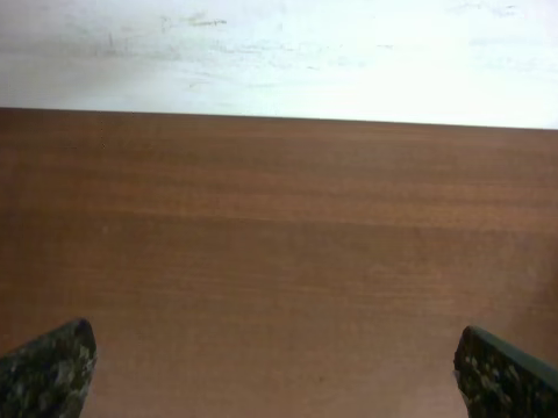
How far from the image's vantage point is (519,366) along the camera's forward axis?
74 mm

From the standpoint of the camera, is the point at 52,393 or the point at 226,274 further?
the point at 226,274

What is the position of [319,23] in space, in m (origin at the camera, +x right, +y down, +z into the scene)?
(0.039, -0.181, 0.367)

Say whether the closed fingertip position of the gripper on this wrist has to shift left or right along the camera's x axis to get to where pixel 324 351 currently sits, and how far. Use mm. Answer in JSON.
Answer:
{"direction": "right", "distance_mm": 53}

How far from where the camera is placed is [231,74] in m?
0.450

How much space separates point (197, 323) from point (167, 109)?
294 mm

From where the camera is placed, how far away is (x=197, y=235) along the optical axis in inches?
19.05

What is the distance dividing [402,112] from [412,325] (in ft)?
0.904

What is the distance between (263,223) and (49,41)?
12.42 inches

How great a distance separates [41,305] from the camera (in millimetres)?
460

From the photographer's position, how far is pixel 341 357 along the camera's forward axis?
1.426 feet

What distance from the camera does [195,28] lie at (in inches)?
15.02

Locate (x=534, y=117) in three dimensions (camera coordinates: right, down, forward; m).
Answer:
(0.340, -0.122, 0.495)

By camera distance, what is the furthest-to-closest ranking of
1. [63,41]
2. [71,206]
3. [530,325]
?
1. [71,206]
2. [530,325]
3. [63,41]

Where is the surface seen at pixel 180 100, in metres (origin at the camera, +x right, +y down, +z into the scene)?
(-0.132, -0.146, 0.508)

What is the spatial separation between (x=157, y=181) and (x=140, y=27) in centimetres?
19.5

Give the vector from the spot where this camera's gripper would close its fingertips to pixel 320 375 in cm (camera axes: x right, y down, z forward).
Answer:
(4.7, 15.7, 33.4)

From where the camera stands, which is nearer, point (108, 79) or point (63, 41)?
point (63, 41)

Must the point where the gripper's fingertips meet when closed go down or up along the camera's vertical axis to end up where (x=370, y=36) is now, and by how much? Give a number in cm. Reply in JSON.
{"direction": "up", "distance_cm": 20.8}

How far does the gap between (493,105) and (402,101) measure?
0.115 meters

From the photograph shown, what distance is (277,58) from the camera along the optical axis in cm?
41.8

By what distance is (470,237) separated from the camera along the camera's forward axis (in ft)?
1.556

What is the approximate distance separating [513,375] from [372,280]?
0.396 metres

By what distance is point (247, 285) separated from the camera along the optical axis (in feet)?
1.519

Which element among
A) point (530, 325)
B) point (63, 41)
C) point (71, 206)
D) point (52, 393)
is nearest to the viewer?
point (52, 393)

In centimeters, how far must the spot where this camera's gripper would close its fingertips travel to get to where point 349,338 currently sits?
37.4
